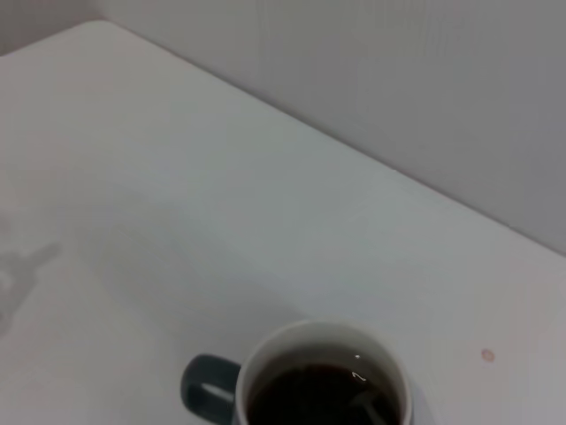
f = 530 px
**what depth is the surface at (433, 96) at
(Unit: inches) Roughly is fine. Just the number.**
16

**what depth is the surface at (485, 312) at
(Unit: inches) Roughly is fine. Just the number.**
15

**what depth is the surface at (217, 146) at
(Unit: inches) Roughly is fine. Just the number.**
20

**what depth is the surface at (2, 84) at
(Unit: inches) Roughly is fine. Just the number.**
22

